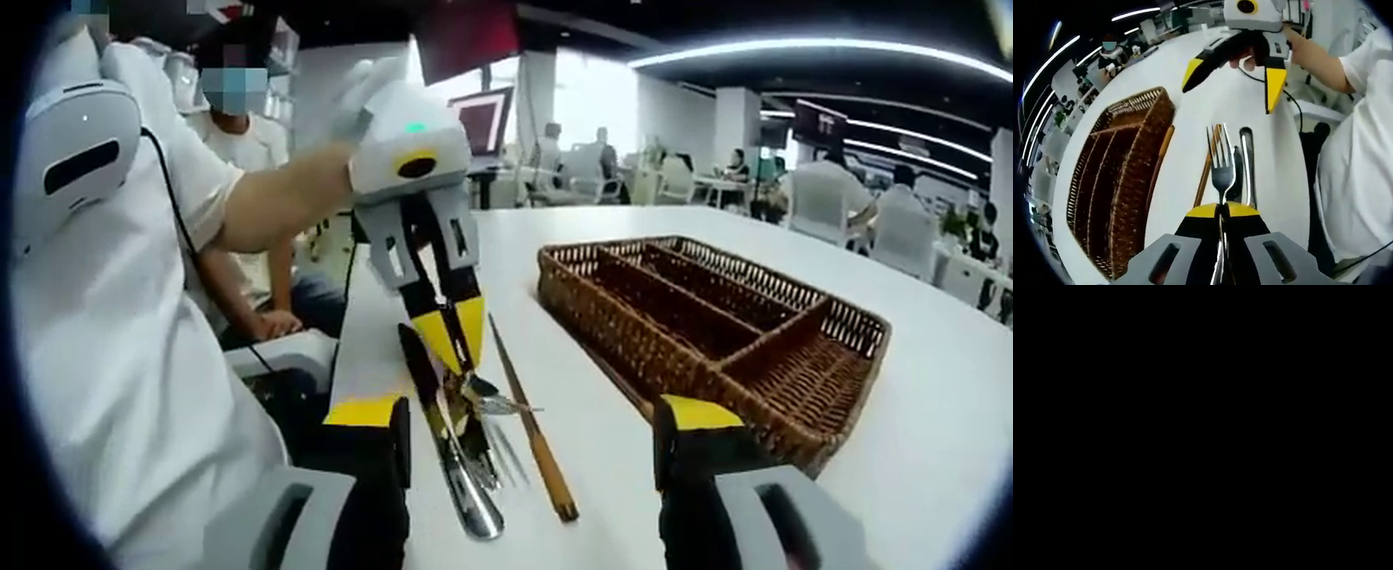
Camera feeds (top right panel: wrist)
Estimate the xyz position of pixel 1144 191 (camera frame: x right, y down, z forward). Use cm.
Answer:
(-8.5, 6.8, 16.3)

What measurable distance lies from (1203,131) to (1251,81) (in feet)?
0.517

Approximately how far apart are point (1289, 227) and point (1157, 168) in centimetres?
19.2

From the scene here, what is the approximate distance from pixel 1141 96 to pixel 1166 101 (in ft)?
0.267

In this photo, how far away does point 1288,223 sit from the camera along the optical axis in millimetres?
99

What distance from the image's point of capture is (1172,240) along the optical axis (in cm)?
5.5

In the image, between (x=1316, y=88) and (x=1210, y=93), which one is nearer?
(x=1210, y=93)

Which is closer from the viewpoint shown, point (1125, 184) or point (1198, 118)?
point (1125, 184)

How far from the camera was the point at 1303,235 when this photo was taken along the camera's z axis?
84mm

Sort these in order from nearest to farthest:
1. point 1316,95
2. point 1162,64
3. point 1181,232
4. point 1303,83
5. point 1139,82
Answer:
point 1181,232, point 1139,82, point 1162,64, point 1316,95, point 1303,83

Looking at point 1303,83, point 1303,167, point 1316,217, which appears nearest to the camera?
point 1303,167

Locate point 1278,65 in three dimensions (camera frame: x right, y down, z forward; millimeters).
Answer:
(72, -78, 97)

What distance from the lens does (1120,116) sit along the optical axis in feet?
1.025

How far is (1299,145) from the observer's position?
143mm

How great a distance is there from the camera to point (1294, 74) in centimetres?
111.4

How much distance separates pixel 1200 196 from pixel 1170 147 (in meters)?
0.093

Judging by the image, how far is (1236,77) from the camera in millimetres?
266

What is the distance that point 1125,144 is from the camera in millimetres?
221

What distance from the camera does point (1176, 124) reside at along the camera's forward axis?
0.229 metres

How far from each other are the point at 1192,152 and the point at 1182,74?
0.274m

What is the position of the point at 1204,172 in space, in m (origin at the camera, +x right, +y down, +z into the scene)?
(0.002, 0.038, 0.161)

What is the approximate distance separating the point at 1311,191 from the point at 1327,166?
65 mm

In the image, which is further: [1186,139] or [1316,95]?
[1316,95]
